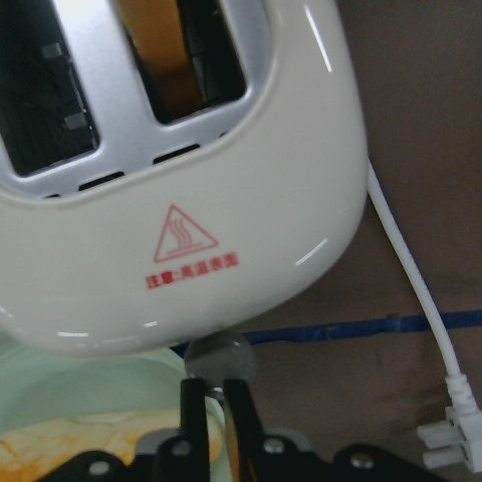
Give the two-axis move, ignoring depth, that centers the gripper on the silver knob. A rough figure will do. For a straight-on approach to the silver knob, shift the end effector 0.00 m to the right and 0.02 m up.
